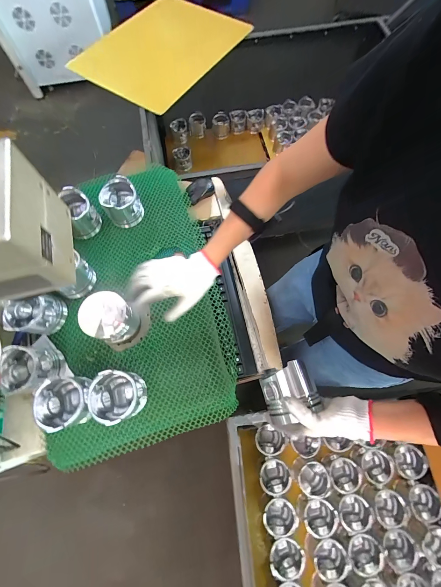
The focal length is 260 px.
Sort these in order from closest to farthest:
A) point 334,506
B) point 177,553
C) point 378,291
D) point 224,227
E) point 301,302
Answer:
point 378,291 → point 224,227 → point 301,302 → point 334,506 → point 177,553

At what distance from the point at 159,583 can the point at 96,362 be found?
1.14m

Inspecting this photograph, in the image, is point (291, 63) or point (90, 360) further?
point (291, 63)

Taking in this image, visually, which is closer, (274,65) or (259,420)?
(259,420)

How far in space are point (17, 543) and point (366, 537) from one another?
1804mm

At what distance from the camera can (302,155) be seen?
375 mm

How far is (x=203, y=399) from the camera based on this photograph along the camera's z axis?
0.54 m

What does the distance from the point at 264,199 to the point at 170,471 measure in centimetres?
147.2

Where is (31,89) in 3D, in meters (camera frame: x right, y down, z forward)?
(-1.398, -1.512, 1.925)

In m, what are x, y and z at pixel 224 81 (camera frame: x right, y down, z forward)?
(0.015, -0.914, 1.121)

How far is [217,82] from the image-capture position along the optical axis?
1114 millimetres

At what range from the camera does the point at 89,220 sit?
0.65m

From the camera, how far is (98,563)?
3.565 ft

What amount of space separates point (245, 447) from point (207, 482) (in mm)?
719

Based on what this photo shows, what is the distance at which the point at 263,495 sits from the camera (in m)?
0.78

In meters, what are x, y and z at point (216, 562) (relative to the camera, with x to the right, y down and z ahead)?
(-0.017, 1.144, 1.106)

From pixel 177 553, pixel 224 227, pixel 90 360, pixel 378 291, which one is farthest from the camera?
pixel 177 553

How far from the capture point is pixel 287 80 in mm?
1226

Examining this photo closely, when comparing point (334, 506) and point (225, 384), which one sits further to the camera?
point (334, 506)

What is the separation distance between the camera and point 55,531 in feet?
4.91

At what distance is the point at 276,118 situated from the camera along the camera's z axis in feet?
4.42

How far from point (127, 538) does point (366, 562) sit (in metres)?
1.00

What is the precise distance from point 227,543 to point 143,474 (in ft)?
1.61
